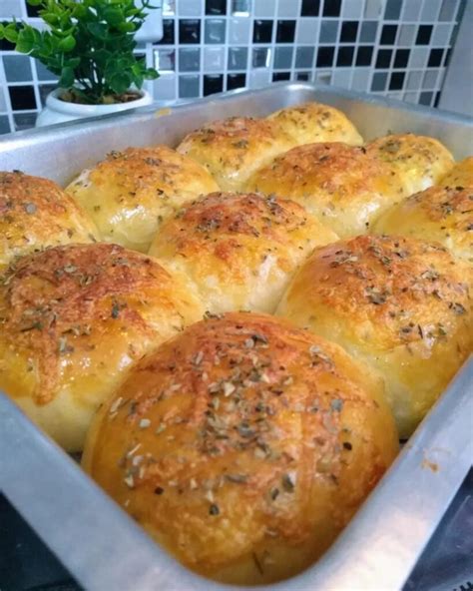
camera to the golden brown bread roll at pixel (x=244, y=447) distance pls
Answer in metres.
Estimated at 0.257 metres.
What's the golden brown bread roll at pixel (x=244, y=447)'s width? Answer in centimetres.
9.5 centimetres
